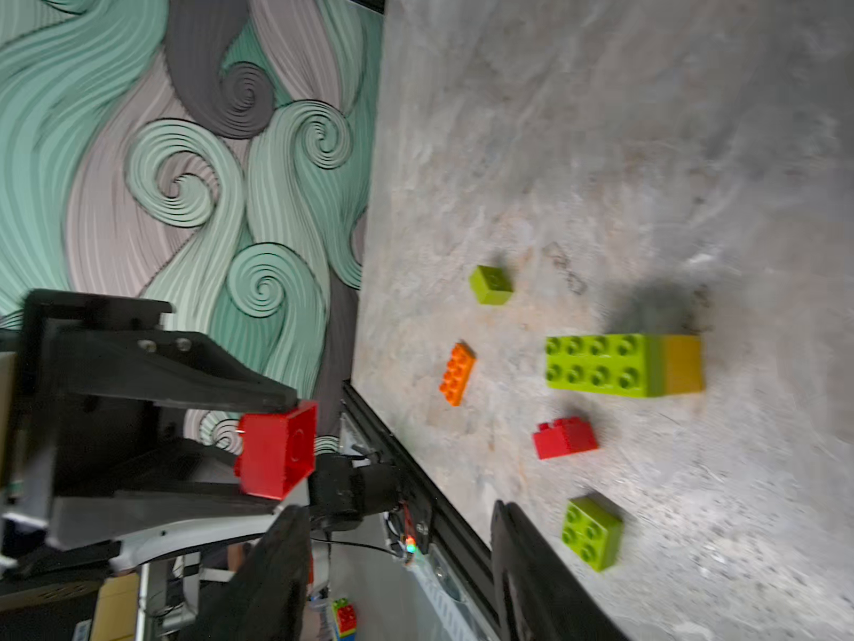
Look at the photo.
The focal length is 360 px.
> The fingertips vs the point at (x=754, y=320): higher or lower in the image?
lower
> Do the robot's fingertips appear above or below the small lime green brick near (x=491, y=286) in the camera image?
below
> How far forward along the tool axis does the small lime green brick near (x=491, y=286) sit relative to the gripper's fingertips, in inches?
9.8
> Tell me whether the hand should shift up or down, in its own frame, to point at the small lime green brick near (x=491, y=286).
down
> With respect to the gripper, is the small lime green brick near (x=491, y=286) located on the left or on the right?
right
